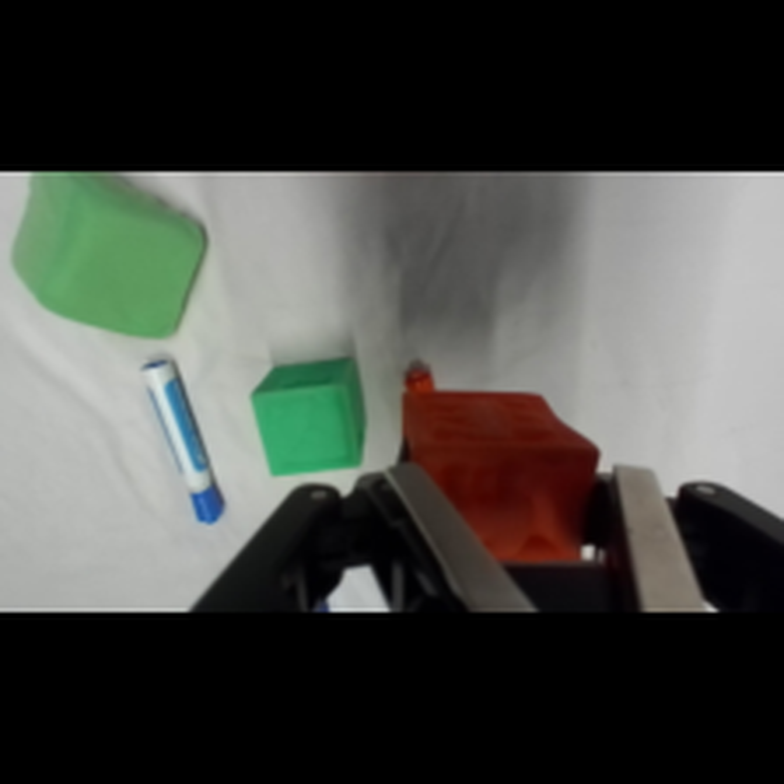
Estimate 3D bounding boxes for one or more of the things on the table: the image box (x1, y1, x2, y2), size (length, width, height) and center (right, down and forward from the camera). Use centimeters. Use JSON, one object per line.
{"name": "green cube", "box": [14, 172, 206, 340], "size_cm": [8.8, 7.7, 4.5], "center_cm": [-15.9, -7.8, 23.7]}
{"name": "green cube", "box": [252, 360, 364, 476], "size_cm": [5.9, 5.7, 5.0], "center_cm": [-4.7, 1.2, 26.5]}
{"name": "blue and white marker", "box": [144, 360, 224, 525], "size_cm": [11.8, 1.9, 1.5], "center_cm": [-13.9, 3.6, 29.2]}

